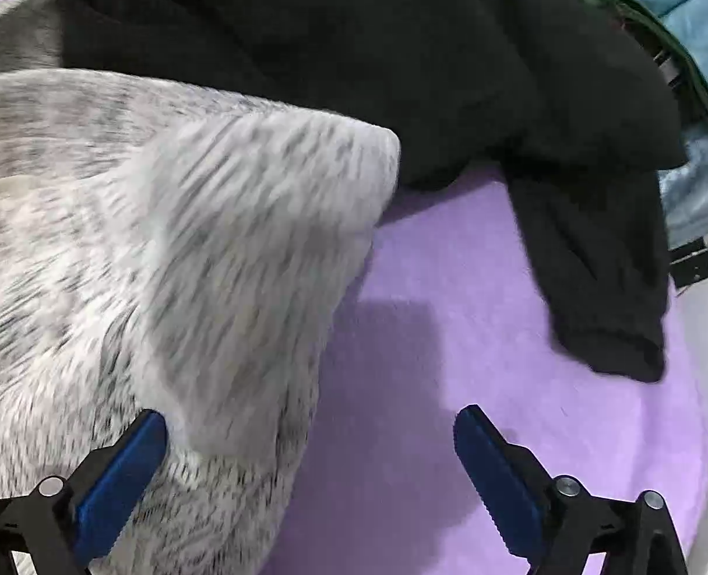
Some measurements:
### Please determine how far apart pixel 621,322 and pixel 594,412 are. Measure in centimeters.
Just about 5.0 centimeters.

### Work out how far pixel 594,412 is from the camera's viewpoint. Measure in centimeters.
15.5 centimeters from the camera.

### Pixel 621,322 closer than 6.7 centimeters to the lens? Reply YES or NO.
NO

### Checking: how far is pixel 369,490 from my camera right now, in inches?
Pixel 369,490 sits about 5.5 inches away.

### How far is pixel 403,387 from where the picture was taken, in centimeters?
Somewhere near 15.8 centimeters.

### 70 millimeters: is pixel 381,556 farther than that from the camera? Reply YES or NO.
YES

